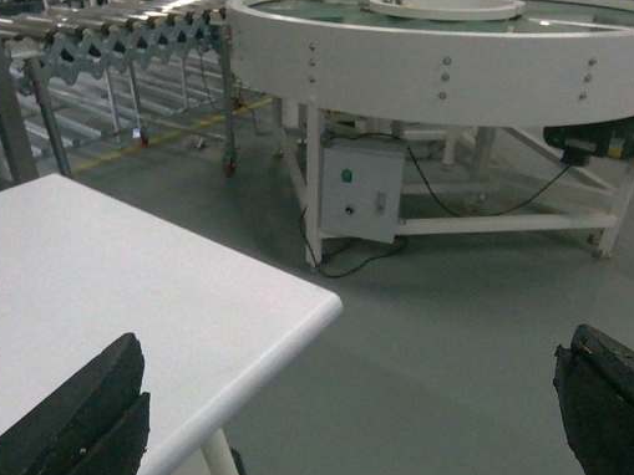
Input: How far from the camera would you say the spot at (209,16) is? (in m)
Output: 2.266 m.
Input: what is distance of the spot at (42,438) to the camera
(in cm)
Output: 7.1 cm.
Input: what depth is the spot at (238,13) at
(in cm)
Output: 170.3 cm.
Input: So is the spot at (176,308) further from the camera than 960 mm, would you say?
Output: No.
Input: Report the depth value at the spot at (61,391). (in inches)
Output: 3.2 in.
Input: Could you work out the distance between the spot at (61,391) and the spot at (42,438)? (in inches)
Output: 0.4 in.
